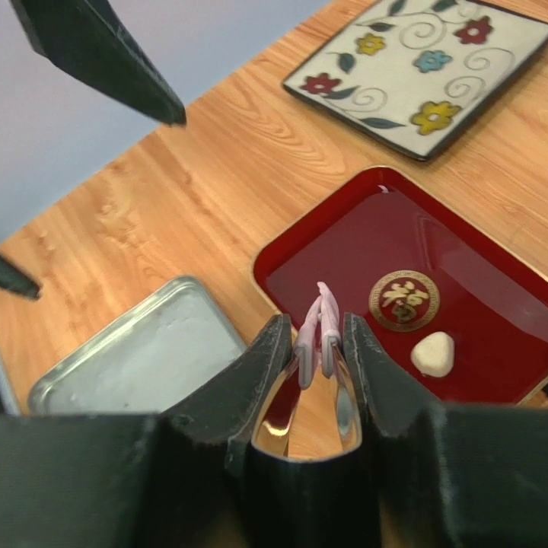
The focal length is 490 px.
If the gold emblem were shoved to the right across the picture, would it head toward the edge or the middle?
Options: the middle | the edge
the edge
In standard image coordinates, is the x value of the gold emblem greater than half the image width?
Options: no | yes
yes
